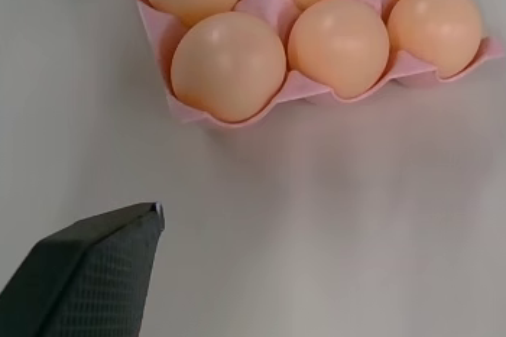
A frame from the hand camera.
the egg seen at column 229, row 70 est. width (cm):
3.6
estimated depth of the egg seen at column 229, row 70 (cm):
18.9
